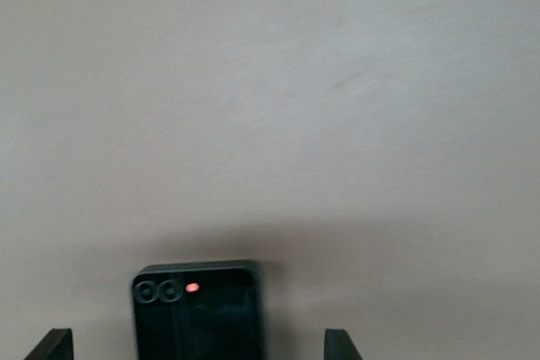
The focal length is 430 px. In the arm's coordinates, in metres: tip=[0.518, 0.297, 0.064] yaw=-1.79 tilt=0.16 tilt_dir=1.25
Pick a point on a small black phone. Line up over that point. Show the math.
Small black phone: at (200, 340)
Going straight down, the gripper lands at: (221, 294)
Gap right in the image ≈ -0.011 m
Gap up in the image ≈ -0.024 m
Image right, in the arm's axes = (cos(yaw), sin(yaw)) = (cos(-1.79), sin(-1.79)) = (-0.217, -0.976)
Image up, in the arm's axes = (-sin(yaw), cos(yaw)) = (0.976, -0.217)
Move = gap right × image right + gap up × image up = -0.011 × (-0.217, -0.976) + (-0.024) × (0.976, -0.217) = (-0.021, 0.016) m
Goal = tip + move = (0.518, 0.297) + (-0.021, 0.016) = (0.497, 0.313) m
Distance to move = √((-0.021)² + 0.016²) = 0.026 m
Lined up before moving (within 0.02 m)? 0.026 ≥ 0.02, so no
